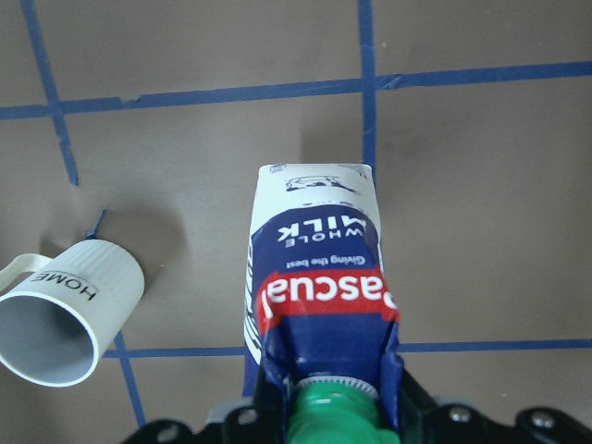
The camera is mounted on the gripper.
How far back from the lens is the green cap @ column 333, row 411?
124 millimetres.
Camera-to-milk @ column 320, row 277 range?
I'd estimate 141 millimetres.
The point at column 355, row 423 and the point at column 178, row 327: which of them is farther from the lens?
The point at column 178, row 327 is further away.
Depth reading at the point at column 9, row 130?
Its depth is about 346 millimetres.
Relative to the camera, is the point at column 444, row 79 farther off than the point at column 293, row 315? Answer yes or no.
Yes
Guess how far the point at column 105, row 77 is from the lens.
326 millimetres or so.
